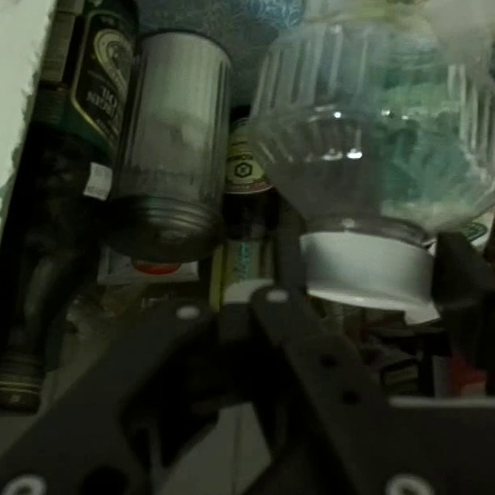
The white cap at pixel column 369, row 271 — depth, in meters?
0.148 meters or so.
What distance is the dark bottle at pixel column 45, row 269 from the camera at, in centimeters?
Depth: 27.6 centimeters.
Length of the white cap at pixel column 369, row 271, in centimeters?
3.4 centimeters, roughly.
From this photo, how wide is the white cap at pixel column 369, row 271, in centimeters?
It's about 1.9 centimeters across.
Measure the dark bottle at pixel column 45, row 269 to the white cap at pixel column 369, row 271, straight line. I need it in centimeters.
18.0 centimeters
